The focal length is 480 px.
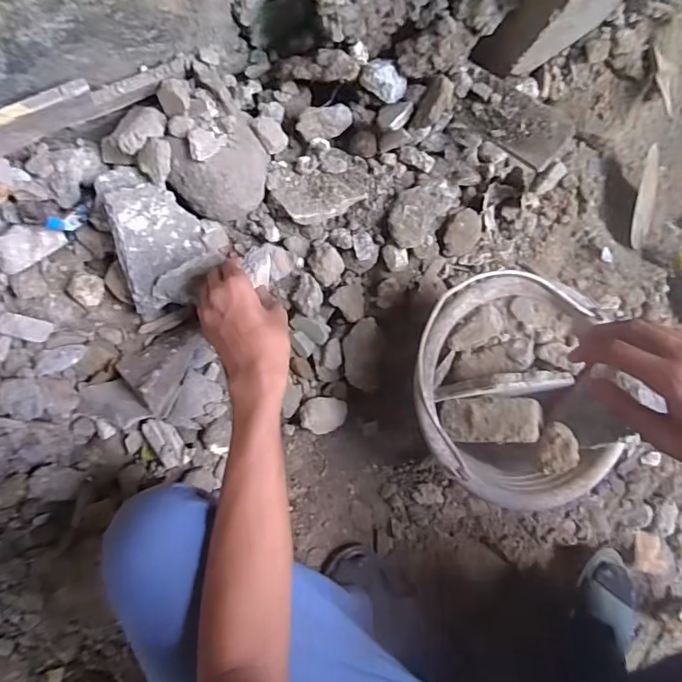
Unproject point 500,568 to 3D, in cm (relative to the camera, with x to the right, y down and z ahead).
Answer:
(22.5, 32.0, 68.0)

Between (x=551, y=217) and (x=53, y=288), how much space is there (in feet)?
1.998

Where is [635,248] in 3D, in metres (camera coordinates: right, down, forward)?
(0.401, -0.126, 0.658)

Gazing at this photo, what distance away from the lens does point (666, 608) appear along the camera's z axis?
69.7 centimetres

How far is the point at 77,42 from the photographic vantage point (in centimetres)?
41.9

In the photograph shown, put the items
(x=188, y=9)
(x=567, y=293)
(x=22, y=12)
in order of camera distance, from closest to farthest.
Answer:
(x=22, y=12) < (x=188, y=9) < (x=567, y=293)

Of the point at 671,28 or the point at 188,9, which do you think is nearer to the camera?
the point at 188,9

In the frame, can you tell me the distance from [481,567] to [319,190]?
21.94 inches

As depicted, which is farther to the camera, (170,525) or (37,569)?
(37,569)

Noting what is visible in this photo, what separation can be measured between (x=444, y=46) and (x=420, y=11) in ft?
0.142

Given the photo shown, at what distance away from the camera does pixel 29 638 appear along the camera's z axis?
1.778 feet

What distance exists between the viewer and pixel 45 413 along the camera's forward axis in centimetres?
55.5

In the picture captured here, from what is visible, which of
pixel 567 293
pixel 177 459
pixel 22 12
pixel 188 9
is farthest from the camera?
pixel 177 459

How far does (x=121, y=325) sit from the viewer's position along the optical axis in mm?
572

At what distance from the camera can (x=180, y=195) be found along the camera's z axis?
20.82 inches

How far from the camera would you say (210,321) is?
0.447 m

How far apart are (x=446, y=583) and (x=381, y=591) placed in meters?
0.094

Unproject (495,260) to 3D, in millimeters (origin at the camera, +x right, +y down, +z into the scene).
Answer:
(205, -108, 644)

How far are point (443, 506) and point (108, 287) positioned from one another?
517 mm

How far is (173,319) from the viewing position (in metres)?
0.569

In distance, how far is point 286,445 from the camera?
2.123 ft

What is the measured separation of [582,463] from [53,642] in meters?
0.628

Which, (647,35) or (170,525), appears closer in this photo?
(170,525)
